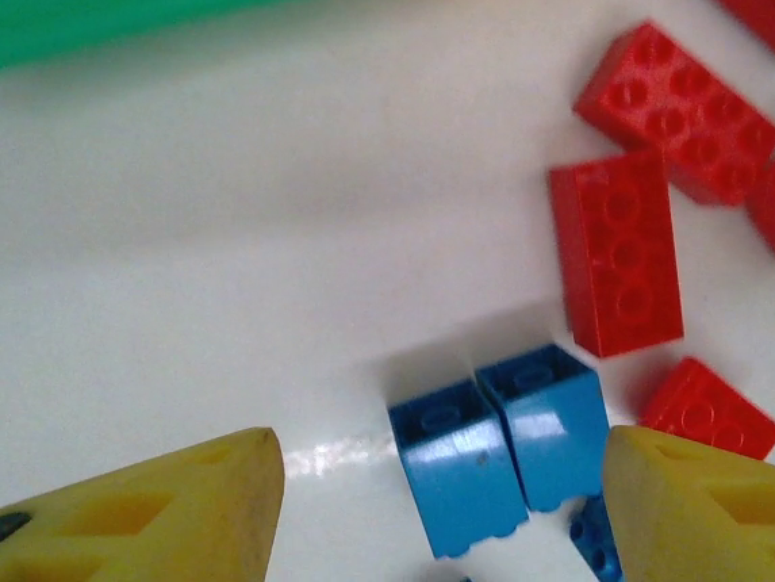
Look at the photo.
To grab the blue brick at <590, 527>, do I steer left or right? It's right for the blue brick at <590, 527>.
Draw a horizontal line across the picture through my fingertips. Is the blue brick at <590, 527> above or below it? In the picture, the blue brick at <590, 527> is below the fingertips.
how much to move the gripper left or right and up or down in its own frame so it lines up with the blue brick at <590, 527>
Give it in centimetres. Shift 5.5 centimetres right and 10.0 centimetres down.
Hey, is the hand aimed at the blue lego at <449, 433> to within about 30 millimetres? No
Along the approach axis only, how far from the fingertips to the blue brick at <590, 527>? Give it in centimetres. Something like 6.2 centimetres.
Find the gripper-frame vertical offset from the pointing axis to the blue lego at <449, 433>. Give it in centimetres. Go 4.3 centimetres down.
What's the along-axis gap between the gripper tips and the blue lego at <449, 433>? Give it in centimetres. Close to 4.9 centimetres.
